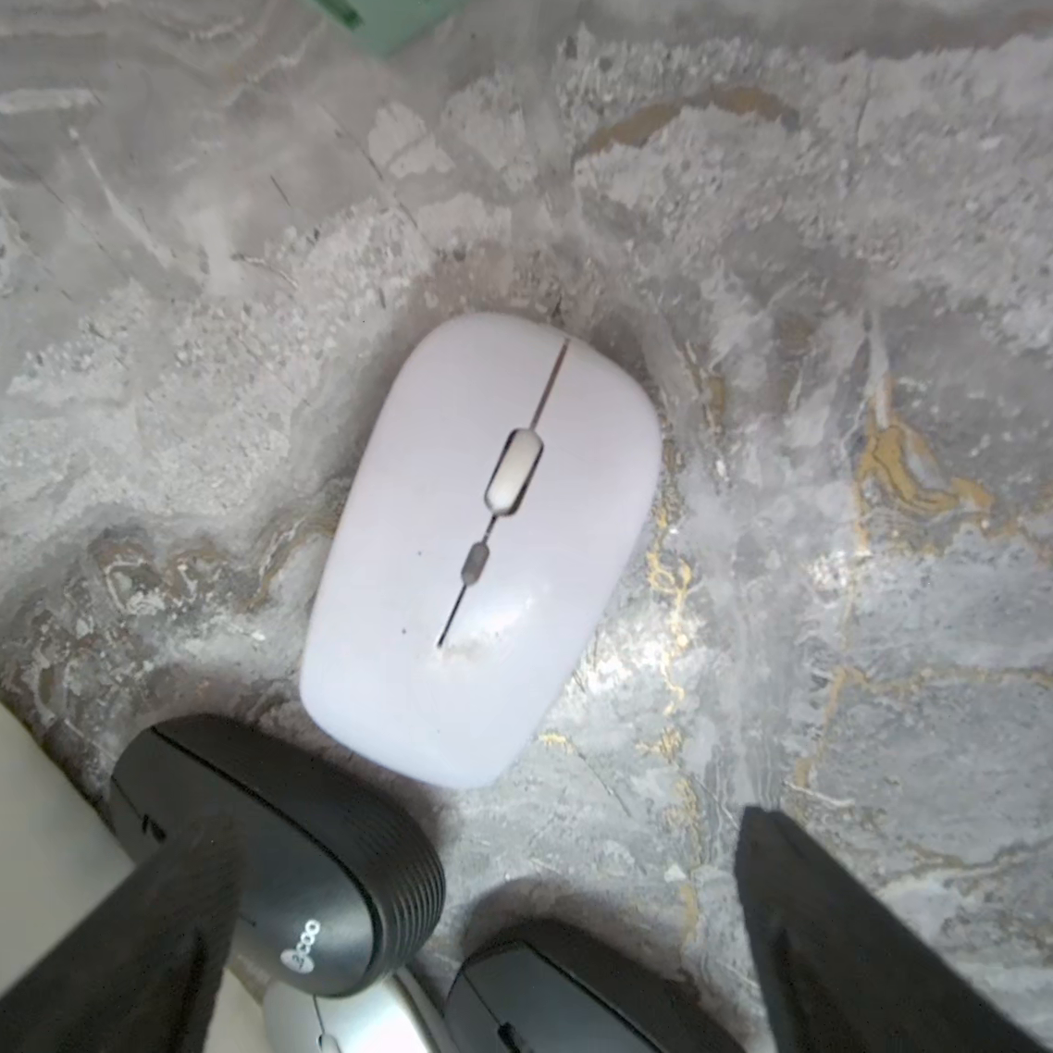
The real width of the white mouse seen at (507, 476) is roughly 2.2 inches.
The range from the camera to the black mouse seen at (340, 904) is 6.1 inches.
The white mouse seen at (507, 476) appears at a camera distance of 4.7 inches.
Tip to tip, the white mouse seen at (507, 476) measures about 4.1 inches.
